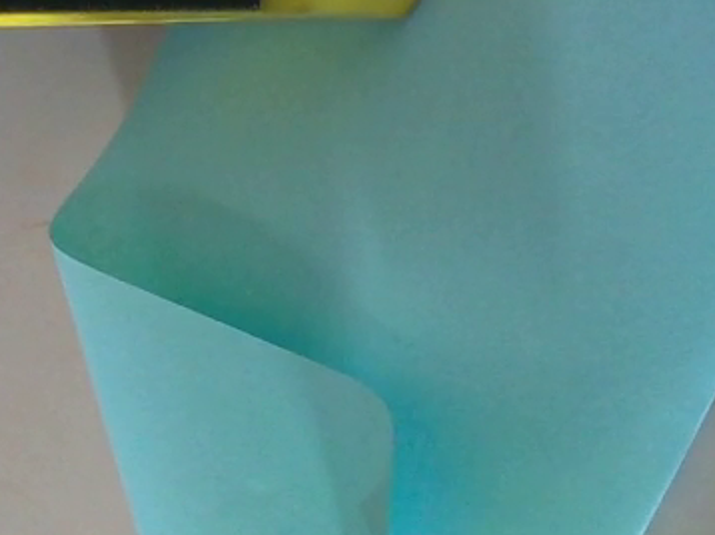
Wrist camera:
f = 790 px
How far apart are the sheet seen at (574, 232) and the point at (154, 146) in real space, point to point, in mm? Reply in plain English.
Straight line: 70 millimetres.
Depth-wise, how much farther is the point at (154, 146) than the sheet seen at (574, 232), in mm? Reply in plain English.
Just about 31 millimetres.
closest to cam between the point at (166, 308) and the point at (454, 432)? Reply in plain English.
The point at (454, 432) is nearer.
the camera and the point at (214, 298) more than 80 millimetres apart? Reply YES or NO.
YES
